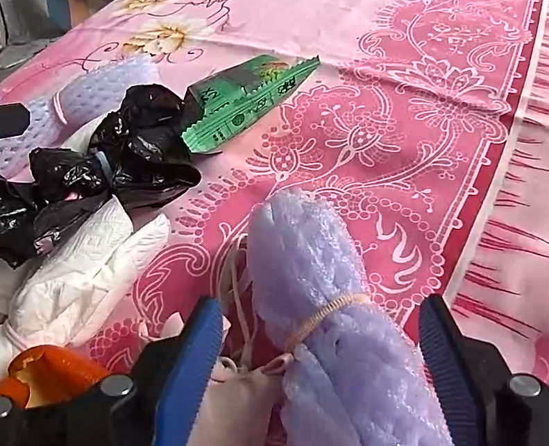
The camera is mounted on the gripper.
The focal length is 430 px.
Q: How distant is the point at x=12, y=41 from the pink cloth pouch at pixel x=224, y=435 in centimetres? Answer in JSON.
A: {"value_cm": 291.7}
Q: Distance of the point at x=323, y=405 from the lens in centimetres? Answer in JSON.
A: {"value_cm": 11.7}
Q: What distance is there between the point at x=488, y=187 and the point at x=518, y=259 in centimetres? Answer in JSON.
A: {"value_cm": 4.5}
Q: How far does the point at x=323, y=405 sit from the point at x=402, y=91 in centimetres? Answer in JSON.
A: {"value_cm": 20.4}
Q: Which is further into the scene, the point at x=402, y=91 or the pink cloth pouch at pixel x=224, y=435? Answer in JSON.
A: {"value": "point at x=402, y=91"}
